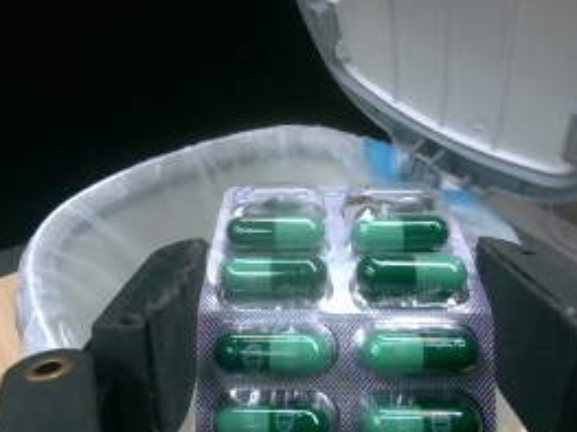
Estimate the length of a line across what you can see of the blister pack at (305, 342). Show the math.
True span ≈ 4.9 cm
Opposite edges: (198, 342), (492, 342)
Span in the image = 492 − 198 = 294 px
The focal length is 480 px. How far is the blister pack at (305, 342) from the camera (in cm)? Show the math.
Distance from the camera = focal length × true span ÷ span in the image = 480 × 4.9 ÷ 294 = 8.0 cm
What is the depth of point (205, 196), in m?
0.281
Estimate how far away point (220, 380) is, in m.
0.078
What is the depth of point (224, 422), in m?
0.074
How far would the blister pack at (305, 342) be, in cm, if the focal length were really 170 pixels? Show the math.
Distance from the camera = focal length × true span ÷ span in the image = 170 × 4.9 ÷ 294 = 2.8 cm
